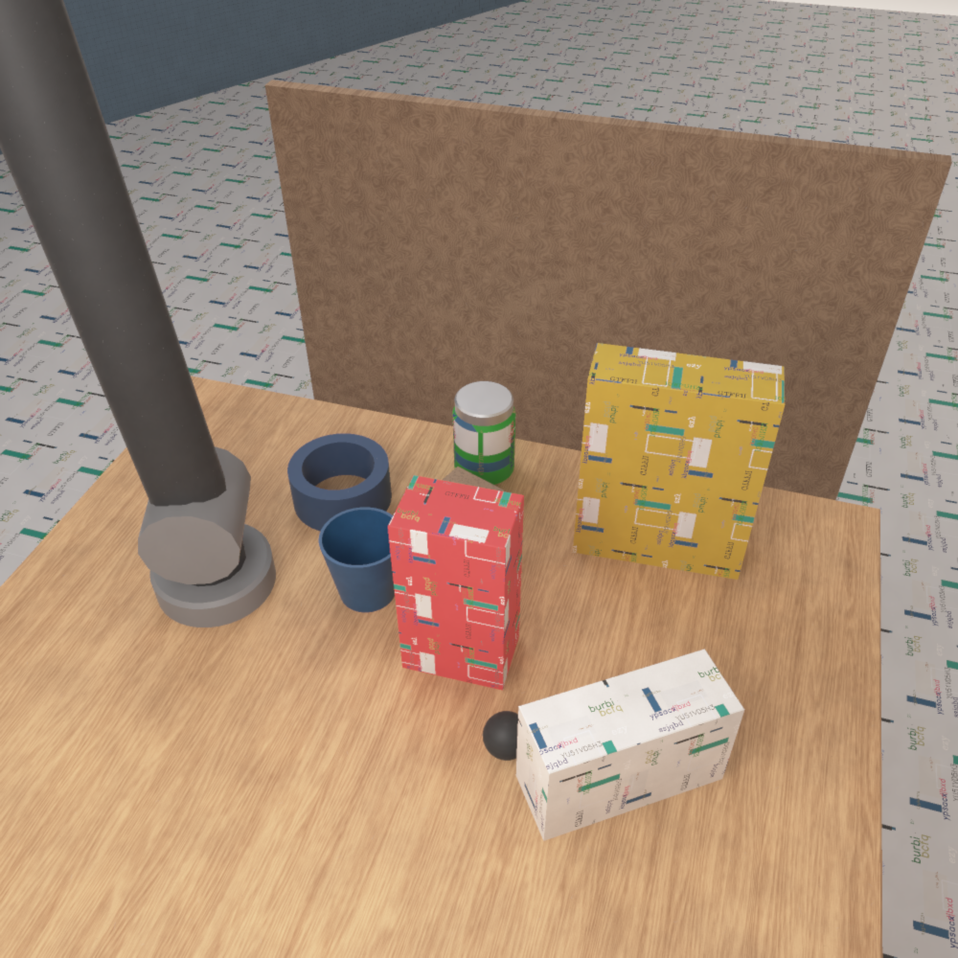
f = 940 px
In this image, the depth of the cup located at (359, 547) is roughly 92.1 cm.
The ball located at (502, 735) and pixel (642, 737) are 12.6 cm apart.
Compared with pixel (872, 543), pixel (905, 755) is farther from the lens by 56.6 cm.
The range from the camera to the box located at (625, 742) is 68.2 cm.
